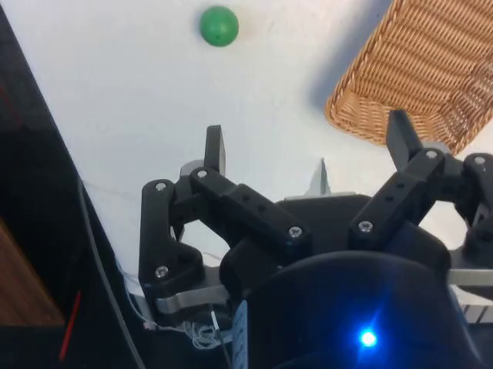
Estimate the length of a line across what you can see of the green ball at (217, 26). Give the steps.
Actual size ≈ 4.5 cm
Edge pixels: (199, 26), (239, 26)
Apparent size = 239 - 199 = 40 px
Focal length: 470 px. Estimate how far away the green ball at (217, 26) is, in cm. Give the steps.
Depth = focal length * actual size / apparent size = 470 * 4.5 / 40 = 52.9 cm
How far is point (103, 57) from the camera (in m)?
0.587
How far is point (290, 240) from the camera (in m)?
0.133
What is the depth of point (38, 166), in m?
1.464
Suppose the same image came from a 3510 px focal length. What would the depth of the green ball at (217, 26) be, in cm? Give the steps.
Depth = focal length * actual size / apparent size = 3510 * 4.5 / 40 = 394.9 cm
